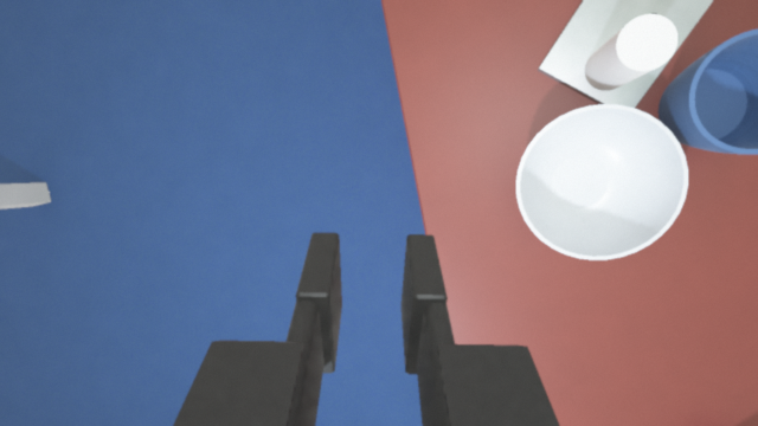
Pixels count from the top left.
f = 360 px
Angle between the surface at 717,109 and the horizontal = 0 deg
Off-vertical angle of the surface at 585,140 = 51 deg
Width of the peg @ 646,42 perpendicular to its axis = 1.6 inches
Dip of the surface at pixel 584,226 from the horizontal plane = 44 deg
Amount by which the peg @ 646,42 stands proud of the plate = 2.7 inches
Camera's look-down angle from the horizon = 76 deg
